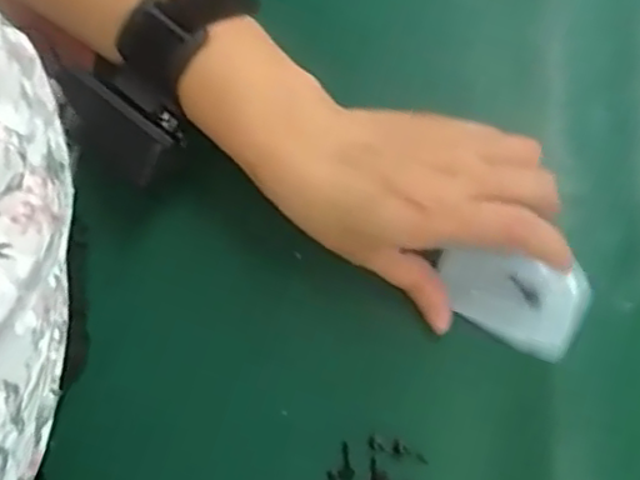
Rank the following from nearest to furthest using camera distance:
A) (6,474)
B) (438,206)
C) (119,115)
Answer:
1. (6,474)
2. (438,206)
3. (119,115)

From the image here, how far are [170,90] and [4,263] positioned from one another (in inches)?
5.27

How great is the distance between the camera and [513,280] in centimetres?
34.8

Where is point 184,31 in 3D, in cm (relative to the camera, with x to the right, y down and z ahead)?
(-5.8, -9.0, 31.8)

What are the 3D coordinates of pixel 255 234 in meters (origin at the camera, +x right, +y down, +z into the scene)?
(-0.032, -0.003, 0.361)

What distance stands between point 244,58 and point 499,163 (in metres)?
0.121

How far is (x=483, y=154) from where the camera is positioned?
317 mm

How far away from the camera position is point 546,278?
343mm

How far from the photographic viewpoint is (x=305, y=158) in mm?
310

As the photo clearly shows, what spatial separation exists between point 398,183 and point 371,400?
11.0 centimetres

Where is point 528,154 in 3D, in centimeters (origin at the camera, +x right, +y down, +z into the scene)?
(9.2, -3.8, 31.6)

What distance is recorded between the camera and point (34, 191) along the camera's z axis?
0.238m

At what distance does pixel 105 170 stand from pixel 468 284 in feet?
0.603

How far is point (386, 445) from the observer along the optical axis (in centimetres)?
34.7

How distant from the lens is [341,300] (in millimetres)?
360

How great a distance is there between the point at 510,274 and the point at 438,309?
40mm

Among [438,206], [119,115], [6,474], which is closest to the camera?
[6,474]

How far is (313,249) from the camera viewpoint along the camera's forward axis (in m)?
0.362

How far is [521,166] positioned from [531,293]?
0.220 ft

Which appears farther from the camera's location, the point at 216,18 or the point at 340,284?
the point at 340,284

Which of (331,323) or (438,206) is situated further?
(331,323)

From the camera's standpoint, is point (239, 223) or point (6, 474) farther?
point (239, 223)

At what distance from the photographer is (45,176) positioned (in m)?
0.243
